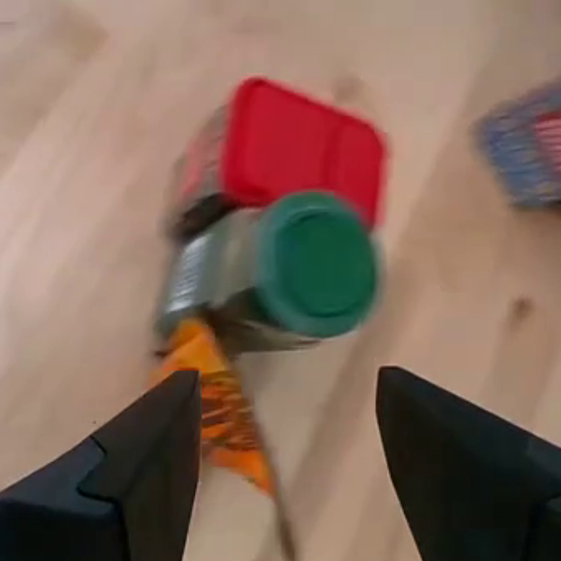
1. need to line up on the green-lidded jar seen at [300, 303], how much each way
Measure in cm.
0.9 centimeters right / 0.3 centimeters up.
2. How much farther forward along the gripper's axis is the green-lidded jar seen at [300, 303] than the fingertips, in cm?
Around 4.8 centimeters.
